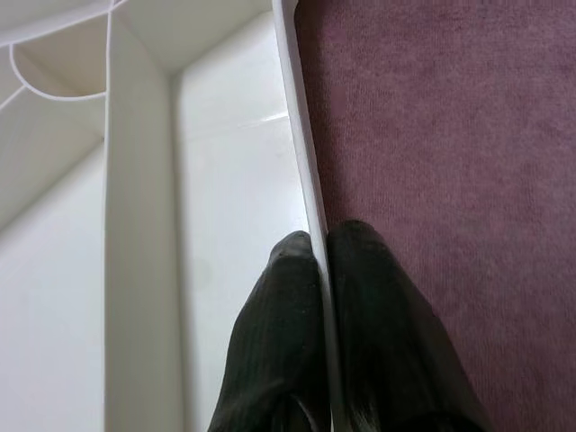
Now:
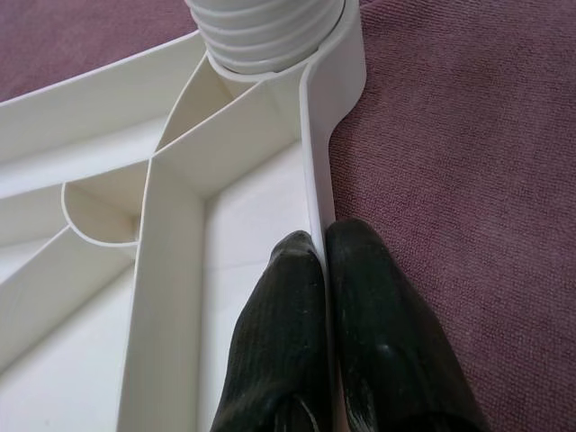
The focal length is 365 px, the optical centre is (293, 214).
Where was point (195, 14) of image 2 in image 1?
out of view
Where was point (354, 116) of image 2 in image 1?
out of view
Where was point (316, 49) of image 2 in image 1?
out of view
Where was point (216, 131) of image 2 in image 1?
out of view
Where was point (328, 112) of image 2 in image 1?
out of view
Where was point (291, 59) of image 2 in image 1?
out of view
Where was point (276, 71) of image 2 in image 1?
out of view
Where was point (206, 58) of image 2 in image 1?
out of view
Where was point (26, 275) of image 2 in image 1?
out of view
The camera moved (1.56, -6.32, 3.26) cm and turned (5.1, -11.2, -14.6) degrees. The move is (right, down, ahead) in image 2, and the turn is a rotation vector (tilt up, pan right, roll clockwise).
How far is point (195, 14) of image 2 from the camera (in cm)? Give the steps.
Same point in image 1: out of view, so can't triangulate
Depth ≈ 11.0 cm
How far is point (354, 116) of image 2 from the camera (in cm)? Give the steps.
Same point in image 1: out of view, so can't triangulate
Depth ≈ 13.6 cm
